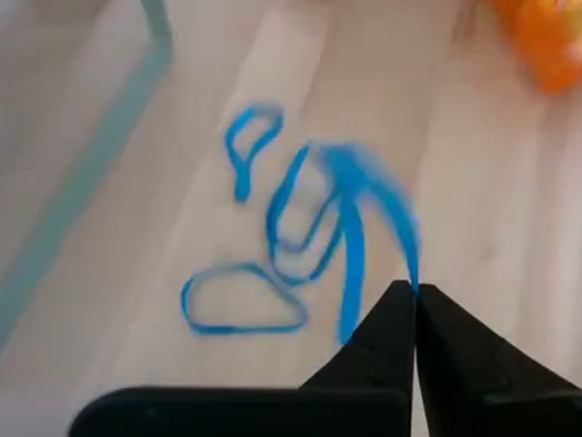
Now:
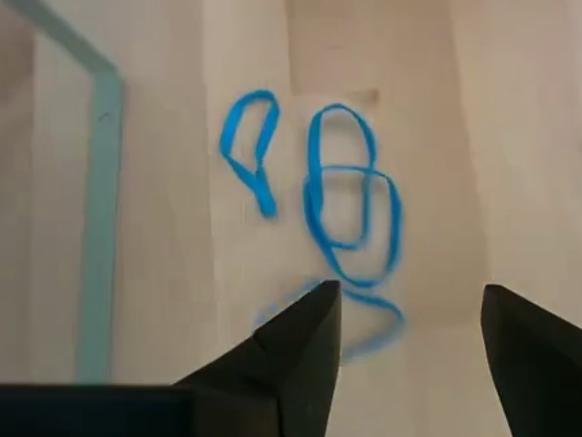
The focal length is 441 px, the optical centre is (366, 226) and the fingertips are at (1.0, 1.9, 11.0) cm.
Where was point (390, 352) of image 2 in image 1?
[285, 339]
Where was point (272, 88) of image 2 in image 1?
[283, 111]
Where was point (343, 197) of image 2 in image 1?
[301, 212]
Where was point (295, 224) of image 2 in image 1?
[255, 214]
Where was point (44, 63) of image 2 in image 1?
[118, 12]
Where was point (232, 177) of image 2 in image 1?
[225, 158]
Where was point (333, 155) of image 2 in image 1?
[305, 180]
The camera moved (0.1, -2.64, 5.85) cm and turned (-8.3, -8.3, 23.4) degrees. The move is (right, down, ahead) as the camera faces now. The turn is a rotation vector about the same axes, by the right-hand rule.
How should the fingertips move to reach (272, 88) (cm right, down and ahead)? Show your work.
Same point in image 1: (283, 111)
Lens distortion: small
Without the rotation = (283, 111) rotated by (8.3, 8.3, -23.4) degrees = (292, 76)
Disparity in x = 292 - 272 = 20 px
Pixels from centre = 292 - 366 = -74 px
Depth = (focal length * move right - pixels from centre * move ahead) / disparity = (441 * 0.1 - (-74) * 5.85) / 20 = (44.1 - (-432.9)) / 20 = 477 / 20 = 23.9 cm
Right of the camera = (x - centre x) * depth / focal length = (272 - 366) * 23.9 / 441 = -5.1 cm
Down from the camera = (y - centre y) * depth / focal length = (88 - 226) * 23.9 / 441 = -7.5 cm
Offset = (right, down, depth) - fingertips = (-5.1, -7.5, 23.9) - (1.0, 1.9, 11.0) = (-6.1, -9.4, 12.9) cm
Is that point where the fingertips would close? no
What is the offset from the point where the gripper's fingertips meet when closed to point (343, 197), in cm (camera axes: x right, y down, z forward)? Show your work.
Same point in image 1: (301, 212)
Lens distortion: small
Without the rotation = (301, 212) rotated by (8.3, 8.3, -23.4) degrees = (350, 164)
Disparity in y = 164 - 197 = -33 px
Pixels from centre = 164 - 226 = -62 px
Depth = (focal length * move down - pixels from centre * move ahead) / disparity = (441 * (-2.64) - (-62) * 5.85) / (-33) = (-1164.24 - (-362.7)) / (-33) = -801.54 / (-33) = 24.3 cm
Right of the camera = (x - centre x) * depth / focal length = (343 - 366) * 24.3 / 441 = -1.3 cm
Down from the camera = (y - centre y) * depth / focal length = (197 - 226) * 24.3 / 441 = -1.6 cm
Offset = (right, down, depth) - fingertips = (-1.3, -1.6, 24.3) - (1.0, 1.9, 11.0) = (-2.3, -3.5, 13.3) cm
Is that point where the fingertips would close? no
